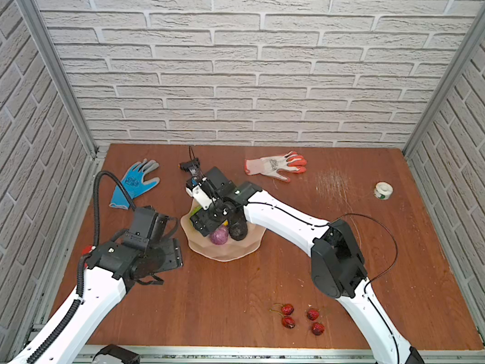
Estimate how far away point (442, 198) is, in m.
1.093
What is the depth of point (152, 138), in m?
1.248
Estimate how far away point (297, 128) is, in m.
1.218
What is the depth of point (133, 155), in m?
1.227
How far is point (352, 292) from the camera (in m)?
0.611
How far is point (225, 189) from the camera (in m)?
0.779
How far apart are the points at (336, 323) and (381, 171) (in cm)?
59.3
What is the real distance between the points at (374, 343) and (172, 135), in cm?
91.8
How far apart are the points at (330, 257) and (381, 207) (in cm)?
59.5
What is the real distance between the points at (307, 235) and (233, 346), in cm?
38.7
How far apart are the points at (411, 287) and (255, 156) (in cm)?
65.5
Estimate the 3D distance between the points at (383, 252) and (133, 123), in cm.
93.1
